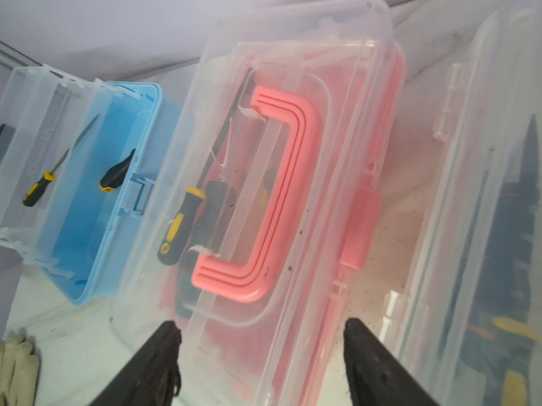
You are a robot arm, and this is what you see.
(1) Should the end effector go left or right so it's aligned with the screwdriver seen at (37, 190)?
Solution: Left.
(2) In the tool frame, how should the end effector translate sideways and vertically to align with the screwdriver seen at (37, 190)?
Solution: Left by 31.3cm / down by 7.0cm.
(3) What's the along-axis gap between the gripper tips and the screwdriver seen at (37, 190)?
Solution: 25.4cm.
